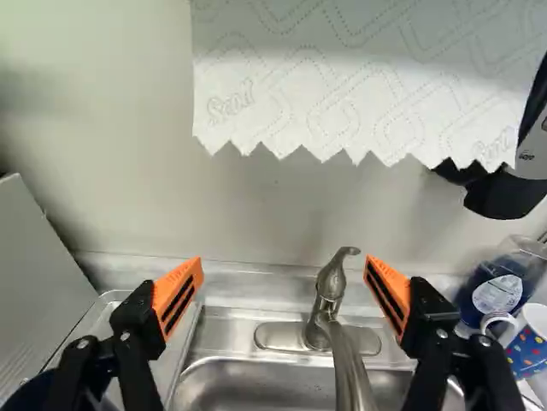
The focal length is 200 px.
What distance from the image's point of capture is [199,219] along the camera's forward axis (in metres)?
0.407

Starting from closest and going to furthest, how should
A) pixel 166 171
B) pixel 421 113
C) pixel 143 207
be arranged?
1. pixel 421 113
2. pixel 166 171
3. pixel 143 207

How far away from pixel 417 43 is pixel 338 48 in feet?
0.141

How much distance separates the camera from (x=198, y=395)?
0.399 m

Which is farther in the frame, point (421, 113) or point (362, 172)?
point (362, 172)

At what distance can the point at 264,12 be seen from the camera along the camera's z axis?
0.345ft

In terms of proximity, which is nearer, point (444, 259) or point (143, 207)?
point (143, 207)

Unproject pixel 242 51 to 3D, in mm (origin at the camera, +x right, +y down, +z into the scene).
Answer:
(-22, -90, 112)

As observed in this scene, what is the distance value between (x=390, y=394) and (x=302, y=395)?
0.605 ft

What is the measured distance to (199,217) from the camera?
1.324 ft

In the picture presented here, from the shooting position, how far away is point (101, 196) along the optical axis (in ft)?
1.260

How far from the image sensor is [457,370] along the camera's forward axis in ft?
0.343

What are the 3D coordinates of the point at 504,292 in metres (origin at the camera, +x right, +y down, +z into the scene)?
(0.419, 0.146, 0.373)

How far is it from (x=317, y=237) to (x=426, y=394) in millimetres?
346

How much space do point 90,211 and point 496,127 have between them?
1.931 feet

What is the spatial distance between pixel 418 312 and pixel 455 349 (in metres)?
0.021

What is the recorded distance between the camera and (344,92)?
116 millimetres

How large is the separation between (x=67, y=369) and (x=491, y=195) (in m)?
0.400

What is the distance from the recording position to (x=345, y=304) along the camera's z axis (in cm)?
49.1

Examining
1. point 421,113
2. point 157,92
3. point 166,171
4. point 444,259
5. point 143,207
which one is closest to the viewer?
point 421,113

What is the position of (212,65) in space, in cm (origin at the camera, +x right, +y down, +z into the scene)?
(-4.0, -8.4, 11.4)

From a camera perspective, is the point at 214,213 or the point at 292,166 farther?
the point at 214,213

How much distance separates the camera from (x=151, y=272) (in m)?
0.453
